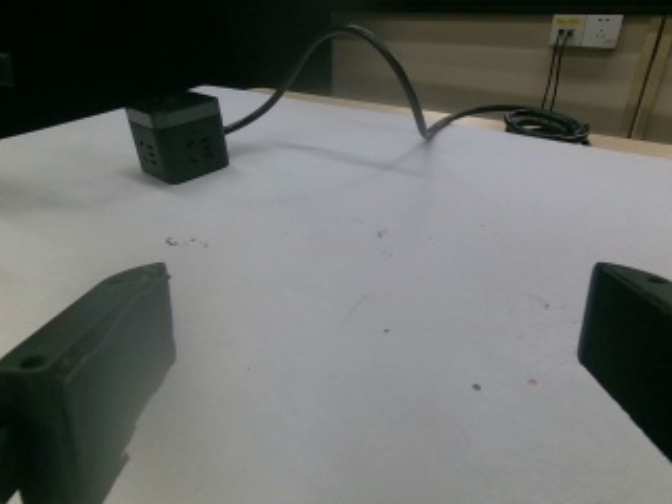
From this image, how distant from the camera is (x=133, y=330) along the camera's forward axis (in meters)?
0.07

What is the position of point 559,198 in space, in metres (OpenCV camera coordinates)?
(0.151, -0.036, 0.308)

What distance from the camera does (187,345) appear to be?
8.07 inches

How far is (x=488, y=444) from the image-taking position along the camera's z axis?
0.15 m

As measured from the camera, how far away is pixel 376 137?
43.4 centimetres

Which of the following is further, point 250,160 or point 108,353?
point 250,160

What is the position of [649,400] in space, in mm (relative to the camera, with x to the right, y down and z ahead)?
(51, 24, 74)

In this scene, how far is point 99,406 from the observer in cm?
6.5

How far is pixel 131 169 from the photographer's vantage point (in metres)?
0.39

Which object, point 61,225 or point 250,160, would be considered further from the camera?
point 250,160

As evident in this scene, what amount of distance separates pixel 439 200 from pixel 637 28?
4.205 ft

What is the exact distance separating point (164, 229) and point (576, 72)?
1.41 m

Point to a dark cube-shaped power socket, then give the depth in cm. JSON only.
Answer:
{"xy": [177, 135], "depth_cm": 34.6}

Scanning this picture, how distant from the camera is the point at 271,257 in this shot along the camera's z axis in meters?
0.26

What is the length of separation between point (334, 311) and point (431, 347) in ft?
0.16

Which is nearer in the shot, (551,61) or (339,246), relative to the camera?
(339,246)

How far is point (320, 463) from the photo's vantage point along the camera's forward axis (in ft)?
0.50
